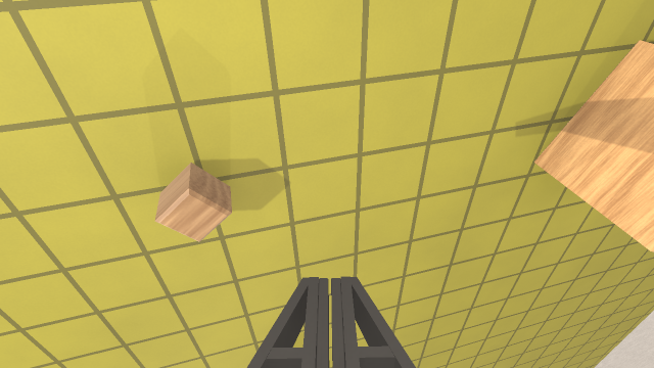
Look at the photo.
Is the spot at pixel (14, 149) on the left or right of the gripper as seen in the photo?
left

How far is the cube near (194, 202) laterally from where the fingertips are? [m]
left by 0.050

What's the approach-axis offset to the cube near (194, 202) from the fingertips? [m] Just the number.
0.049

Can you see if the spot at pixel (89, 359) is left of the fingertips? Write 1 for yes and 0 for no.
1

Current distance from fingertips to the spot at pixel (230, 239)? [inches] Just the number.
4.0

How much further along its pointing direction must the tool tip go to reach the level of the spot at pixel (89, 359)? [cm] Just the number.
7.9

